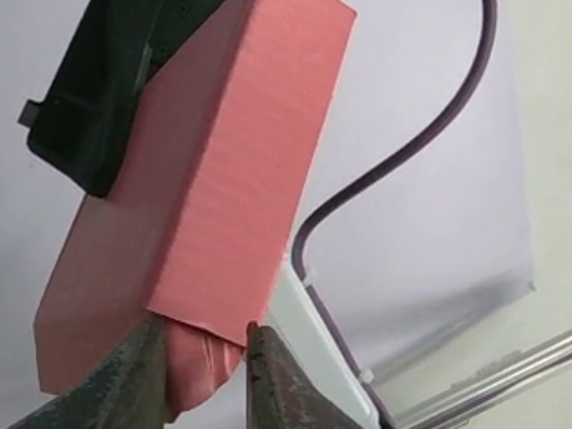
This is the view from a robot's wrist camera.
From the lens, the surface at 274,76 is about 168 millimetres away.
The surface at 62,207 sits 732 millimetres from the camera.
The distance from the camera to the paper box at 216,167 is 158 millimetres.
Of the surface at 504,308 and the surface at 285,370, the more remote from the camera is the surface at 504,308.
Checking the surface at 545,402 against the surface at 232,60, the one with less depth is the surface at 232,60.
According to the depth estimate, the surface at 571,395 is 1184 millimetres from the camera.
